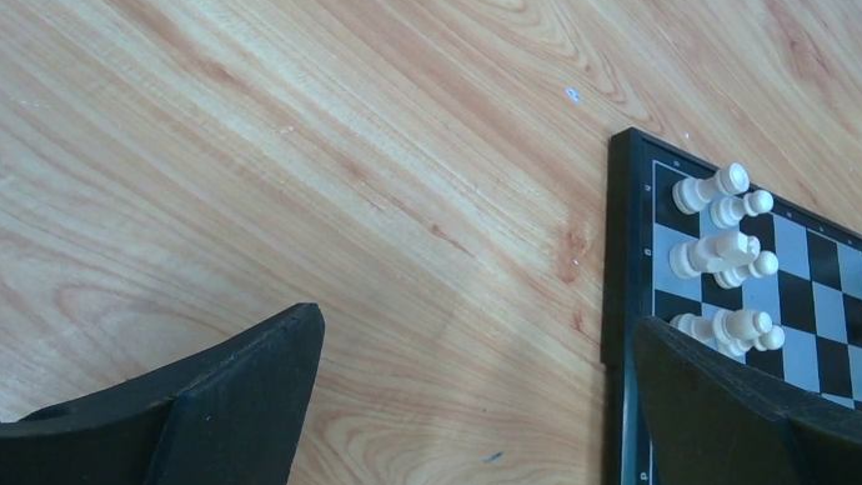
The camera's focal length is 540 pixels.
(1) how far do I still have to push forward to be even with the chessboard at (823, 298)
Options: 0.06m | 0.28m | 0.10m | 0.17m
Solution: 0.10m
(2) Does the chessboard lie on the left-hand or right-hand side of the gripper?
Options: right | left
Solution: right
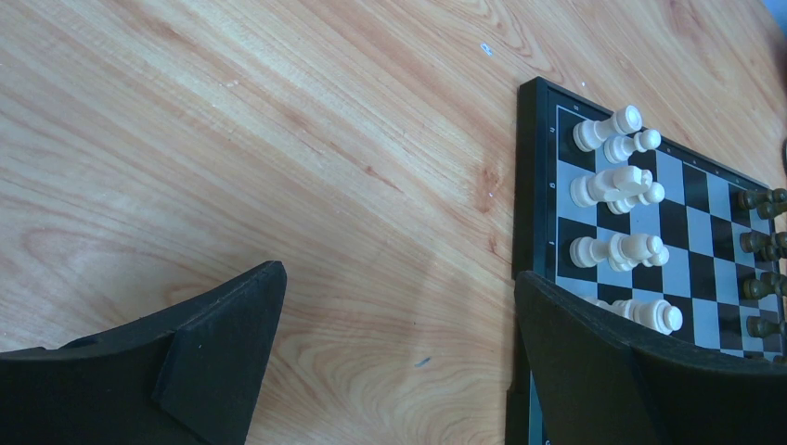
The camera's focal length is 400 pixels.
(3) how far do I still have to push forward to be even with the dark pawn at (761, 328)
Options: 0.05m | 0.11m | 0.50m | 0.24m
Solution: 0.05m
(4) Does the dark pawn at (761, 328) lie on the left-hand or right-hand side of the gripper?
Options: right | left
Solution: right
